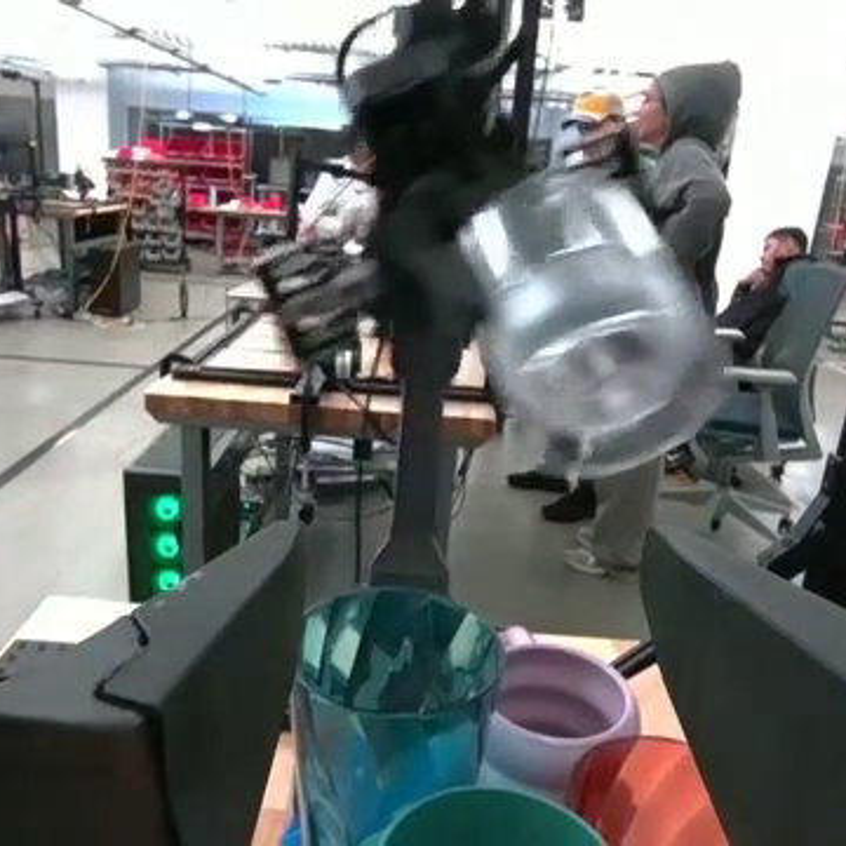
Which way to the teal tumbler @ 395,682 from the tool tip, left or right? Left
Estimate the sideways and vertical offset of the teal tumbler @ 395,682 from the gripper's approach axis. 2.1 centimetres to the left; 17.7 centimetres down
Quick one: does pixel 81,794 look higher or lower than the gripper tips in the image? Lower
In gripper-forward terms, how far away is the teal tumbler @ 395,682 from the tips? Roughly 19.7 centimetres
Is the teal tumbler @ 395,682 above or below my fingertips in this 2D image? Below
